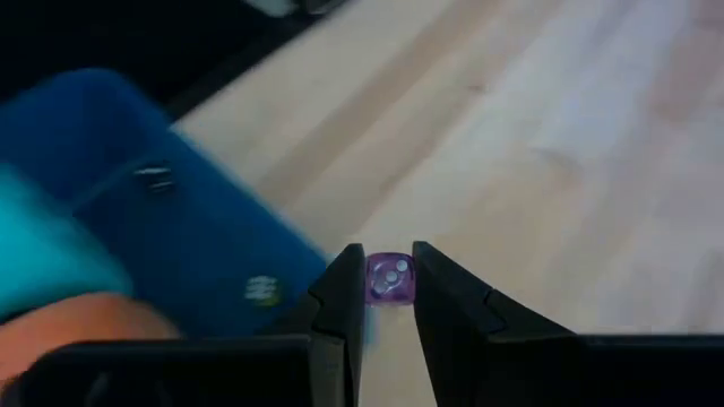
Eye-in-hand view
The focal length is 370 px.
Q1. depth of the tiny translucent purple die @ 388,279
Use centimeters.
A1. Somewhere near 10.1 cm.

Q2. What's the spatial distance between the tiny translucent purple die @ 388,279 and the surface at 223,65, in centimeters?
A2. Somewhere around 23.5 cm.

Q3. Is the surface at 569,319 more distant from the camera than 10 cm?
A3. yes

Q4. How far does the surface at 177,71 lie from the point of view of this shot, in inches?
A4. About 10.4 in from the camera.

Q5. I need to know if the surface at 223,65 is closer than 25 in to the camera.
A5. yes

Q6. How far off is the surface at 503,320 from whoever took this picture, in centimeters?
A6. 6.2 cm, roughly.

